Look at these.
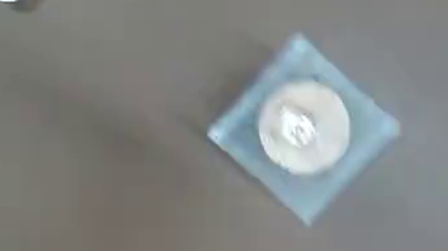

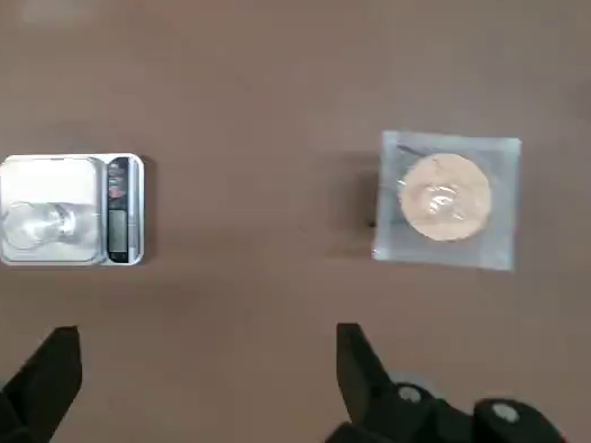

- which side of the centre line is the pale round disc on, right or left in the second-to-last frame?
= right
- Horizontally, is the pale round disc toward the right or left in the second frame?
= right
